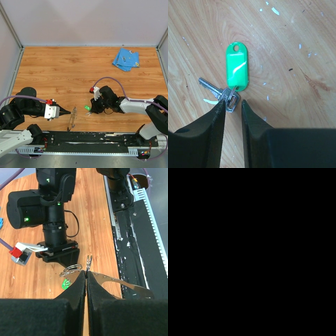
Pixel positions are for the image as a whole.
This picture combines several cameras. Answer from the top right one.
the green tag located at x=236, y=66 lateral offset from jaws ... 0.4 centimeters right.
